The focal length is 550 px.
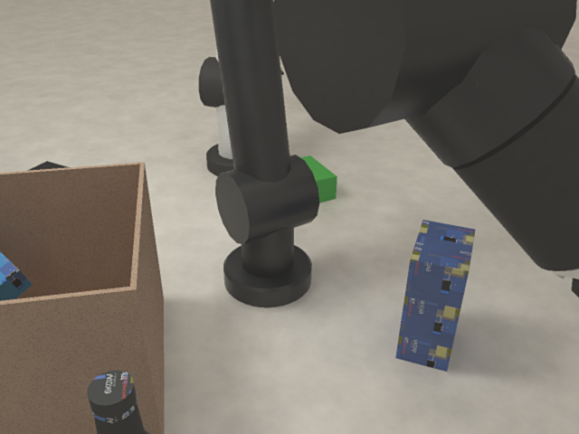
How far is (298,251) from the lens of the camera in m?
0.849

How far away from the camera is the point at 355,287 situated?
32.73 inches

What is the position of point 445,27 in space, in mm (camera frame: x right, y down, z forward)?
(64, -77, 224)

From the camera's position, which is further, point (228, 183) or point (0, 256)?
point (228, 183)

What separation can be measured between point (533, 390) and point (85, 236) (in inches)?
23.40

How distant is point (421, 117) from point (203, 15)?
2497 mm

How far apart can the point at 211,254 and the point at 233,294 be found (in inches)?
4.95

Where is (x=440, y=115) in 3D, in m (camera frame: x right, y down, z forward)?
(0.072, -0.048, 0.262)

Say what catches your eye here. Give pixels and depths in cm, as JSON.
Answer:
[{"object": "box", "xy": [434, 294], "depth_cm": 63.6}]

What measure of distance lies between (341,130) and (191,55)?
181.1 cm

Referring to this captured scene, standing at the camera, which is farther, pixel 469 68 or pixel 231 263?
pixel 231 263

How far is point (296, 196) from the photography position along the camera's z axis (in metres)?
0.733

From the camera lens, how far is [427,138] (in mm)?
281

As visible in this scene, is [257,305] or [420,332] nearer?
[420,332]

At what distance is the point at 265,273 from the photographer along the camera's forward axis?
0.788 m

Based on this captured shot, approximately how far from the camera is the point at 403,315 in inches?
26.27

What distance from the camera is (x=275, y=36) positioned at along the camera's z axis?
67.9 centimetres

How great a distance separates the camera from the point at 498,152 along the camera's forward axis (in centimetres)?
26.0
